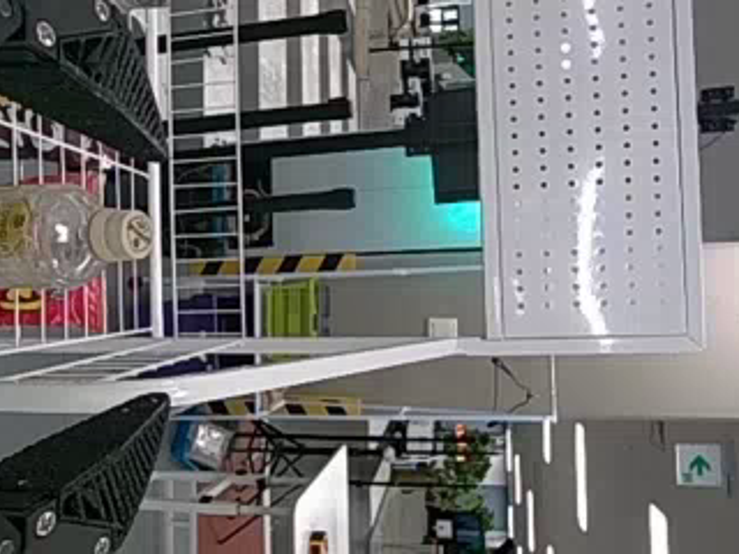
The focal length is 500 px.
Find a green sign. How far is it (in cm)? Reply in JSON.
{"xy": [698, 465], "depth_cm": 263.4}
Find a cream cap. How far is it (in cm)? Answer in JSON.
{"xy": [121, 234], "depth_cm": 28.1}
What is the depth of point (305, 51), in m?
4.26
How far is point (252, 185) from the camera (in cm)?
223.5
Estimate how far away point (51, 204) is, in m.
0.28
